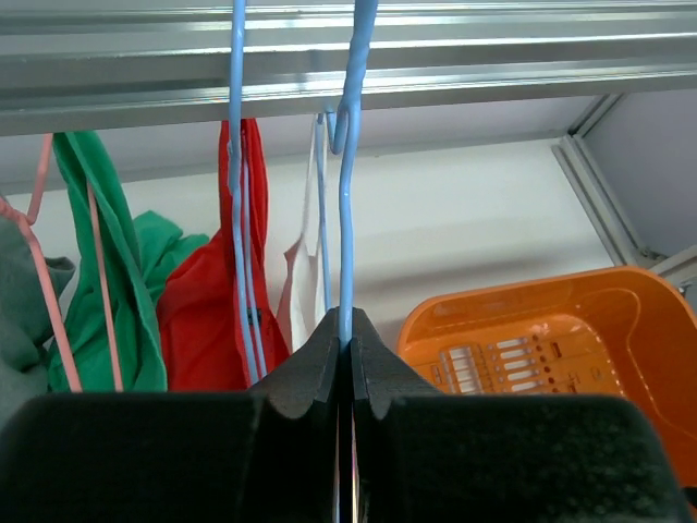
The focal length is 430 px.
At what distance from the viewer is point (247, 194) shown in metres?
0.375

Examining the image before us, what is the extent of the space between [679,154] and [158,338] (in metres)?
0.821

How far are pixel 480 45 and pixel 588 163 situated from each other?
78.0cm

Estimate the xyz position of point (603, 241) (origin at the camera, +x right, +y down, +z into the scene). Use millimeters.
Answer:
(453, -48, 758)

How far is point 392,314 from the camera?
2.115ft

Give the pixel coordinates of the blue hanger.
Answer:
(349,218)

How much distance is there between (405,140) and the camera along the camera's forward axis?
784 millimetres

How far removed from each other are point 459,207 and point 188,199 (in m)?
0.450

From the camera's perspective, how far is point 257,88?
0.151m

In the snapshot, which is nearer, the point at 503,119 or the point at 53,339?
the point at 53,339

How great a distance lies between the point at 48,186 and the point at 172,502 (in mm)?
780

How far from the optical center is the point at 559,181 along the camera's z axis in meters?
0.808

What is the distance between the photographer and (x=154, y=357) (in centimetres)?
32.9

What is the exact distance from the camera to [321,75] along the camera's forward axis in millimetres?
152

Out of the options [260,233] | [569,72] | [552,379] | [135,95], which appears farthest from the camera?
[552,379]

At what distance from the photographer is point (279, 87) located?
154 millimetres

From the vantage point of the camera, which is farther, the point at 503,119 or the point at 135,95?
the point at 503,119

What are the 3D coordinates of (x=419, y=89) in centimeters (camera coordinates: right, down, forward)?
(2.7, -7.0, 16.8)
